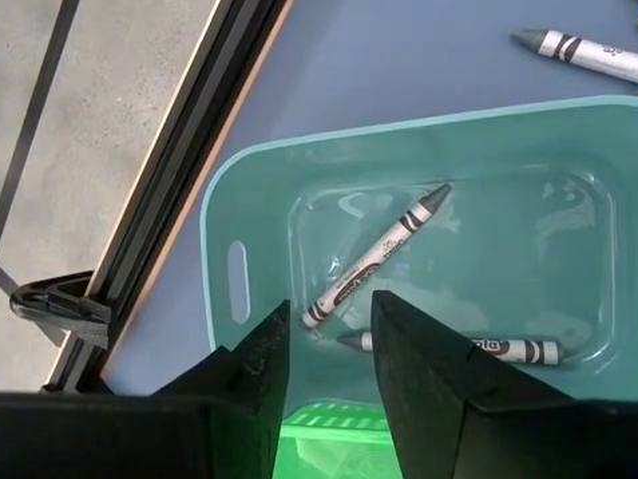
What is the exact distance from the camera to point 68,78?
132.4cm

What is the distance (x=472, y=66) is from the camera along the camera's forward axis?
0.594 feet

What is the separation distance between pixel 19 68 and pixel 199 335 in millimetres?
1647

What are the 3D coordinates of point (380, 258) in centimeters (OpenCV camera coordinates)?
(2.7, 0.9, 19.3)

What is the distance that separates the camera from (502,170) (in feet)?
0.579

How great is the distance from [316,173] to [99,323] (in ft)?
0.495

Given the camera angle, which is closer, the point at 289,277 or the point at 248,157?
the point at 248,157

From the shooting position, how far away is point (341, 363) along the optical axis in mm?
201

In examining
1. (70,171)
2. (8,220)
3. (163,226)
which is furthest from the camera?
(8,220)

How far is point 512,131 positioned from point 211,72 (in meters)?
0.139

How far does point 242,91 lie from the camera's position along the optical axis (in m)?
0.217

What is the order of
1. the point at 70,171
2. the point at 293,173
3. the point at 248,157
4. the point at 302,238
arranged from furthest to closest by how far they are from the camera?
1. the point at 70,171
2. the point at 302,238
3. the point at 293,173
4. the point at 248,157

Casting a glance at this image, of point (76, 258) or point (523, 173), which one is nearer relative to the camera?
point (523, 173)

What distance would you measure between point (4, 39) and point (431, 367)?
189.3 centimetres

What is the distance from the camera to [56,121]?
136.1 centimetres

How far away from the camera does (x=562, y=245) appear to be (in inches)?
6.81

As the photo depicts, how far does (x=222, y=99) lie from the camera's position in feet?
0.698

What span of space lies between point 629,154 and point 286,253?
135mm

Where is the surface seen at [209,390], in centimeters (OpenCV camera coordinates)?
(-1.5, 2.1, 5.9)

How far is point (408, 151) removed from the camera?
0.525 feet

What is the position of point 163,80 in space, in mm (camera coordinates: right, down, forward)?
(-436, -445, 1186)

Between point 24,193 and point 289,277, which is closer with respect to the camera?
point 289,277

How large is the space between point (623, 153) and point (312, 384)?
0.142m
